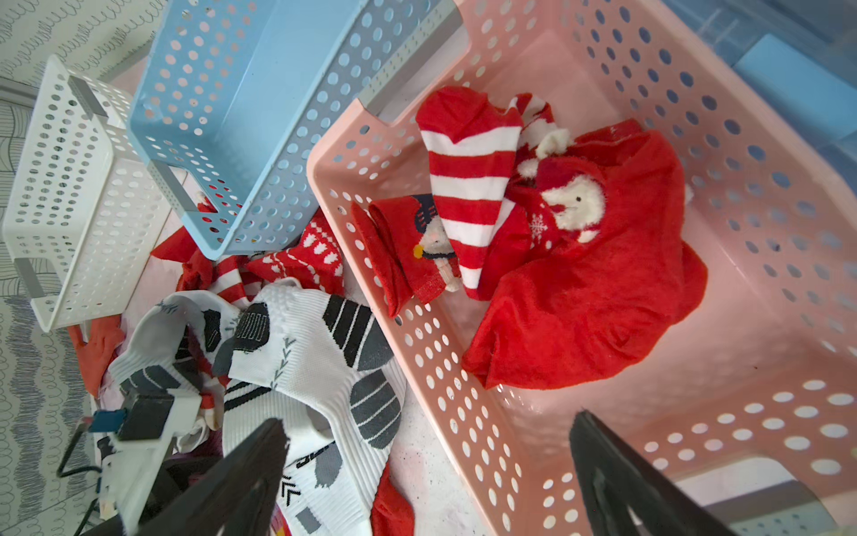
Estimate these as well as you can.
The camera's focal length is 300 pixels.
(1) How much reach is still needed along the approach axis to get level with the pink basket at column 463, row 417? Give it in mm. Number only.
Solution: 81
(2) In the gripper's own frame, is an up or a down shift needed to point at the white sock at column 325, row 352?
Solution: down
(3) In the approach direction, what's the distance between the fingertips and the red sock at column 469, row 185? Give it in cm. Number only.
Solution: 13.4
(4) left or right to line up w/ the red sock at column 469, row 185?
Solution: right
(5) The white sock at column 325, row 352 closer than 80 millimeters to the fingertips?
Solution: no
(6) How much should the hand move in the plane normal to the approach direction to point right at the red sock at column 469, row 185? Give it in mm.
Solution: 28 to the right; 42 up
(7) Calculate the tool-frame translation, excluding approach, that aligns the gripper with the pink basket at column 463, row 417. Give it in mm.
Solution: 26 to the right; 97 down
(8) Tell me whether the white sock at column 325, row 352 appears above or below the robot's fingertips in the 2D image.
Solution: above
